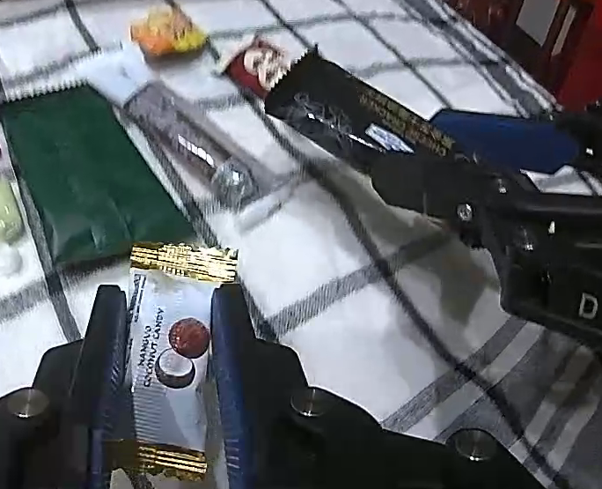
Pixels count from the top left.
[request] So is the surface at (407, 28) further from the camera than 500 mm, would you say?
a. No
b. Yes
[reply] a.
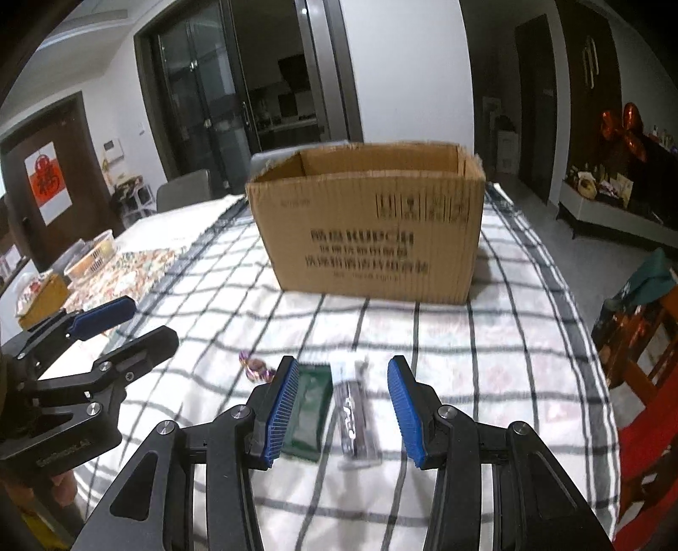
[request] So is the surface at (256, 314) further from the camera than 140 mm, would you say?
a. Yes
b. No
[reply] a.
